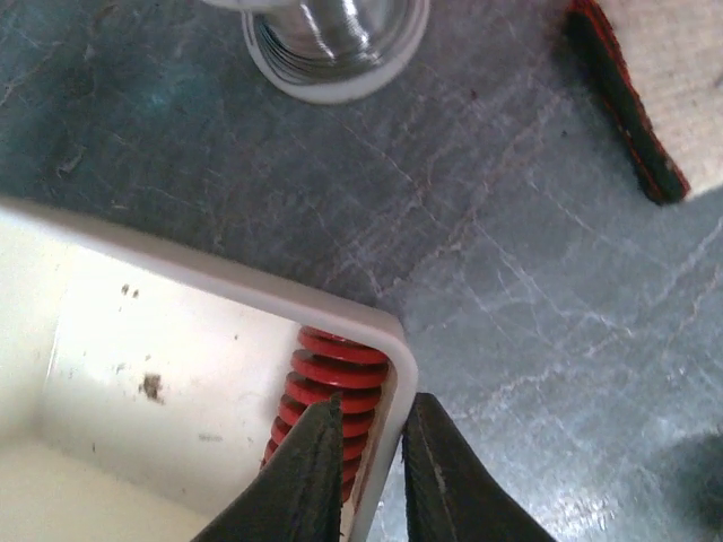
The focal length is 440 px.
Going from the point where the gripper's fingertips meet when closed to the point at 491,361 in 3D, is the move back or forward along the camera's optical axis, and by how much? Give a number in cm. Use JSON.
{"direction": "forward", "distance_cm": 4.6}

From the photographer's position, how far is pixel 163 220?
162mm

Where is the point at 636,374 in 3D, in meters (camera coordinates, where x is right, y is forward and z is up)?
(0.086, 0.134, -0.033)

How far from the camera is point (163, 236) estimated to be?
0.16 meters

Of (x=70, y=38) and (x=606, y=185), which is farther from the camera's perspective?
(x=70, y=38)

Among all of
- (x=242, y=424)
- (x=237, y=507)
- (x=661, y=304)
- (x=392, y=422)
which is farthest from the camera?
(x=242, y=424)

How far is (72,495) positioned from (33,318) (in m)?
0.06

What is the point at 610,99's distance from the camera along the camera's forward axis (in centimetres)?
12.9

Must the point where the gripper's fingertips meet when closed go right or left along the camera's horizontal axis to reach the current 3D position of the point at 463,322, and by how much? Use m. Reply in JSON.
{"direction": "right", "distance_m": 0.033}

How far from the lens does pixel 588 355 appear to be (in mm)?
137

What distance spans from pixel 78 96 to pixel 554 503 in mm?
223

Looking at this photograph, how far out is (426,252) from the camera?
145 millimetres

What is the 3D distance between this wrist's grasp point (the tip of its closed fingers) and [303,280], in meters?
0.07

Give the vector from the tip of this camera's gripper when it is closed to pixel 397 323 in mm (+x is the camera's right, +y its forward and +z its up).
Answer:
(11, 38, 16)

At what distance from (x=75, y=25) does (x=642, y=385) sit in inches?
9.31

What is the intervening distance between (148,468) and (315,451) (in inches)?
4.48

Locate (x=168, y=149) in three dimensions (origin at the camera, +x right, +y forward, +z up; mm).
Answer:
(-70, 160, 44)

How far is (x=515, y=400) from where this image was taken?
141 millimetres

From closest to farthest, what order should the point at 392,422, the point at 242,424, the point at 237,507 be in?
the point at 237,507 → the point at 392,422 → the point at 242,424

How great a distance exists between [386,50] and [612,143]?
76 mm

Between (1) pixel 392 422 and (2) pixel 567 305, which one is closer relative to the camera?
(1) pixel 392 422

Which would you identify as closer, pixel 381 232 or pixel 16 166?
pixel 381 232

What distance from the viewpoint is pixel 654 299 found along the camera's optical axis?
0.436 ft

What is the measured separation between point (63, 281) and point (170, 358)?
0.159 feet

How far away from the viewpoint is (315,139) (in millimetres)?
151

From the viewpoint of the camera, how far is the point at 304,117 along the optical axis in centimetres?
15.1

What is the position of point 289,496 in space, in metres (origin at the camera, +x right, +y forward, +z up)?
(-0.010, 0.062, -0.032)
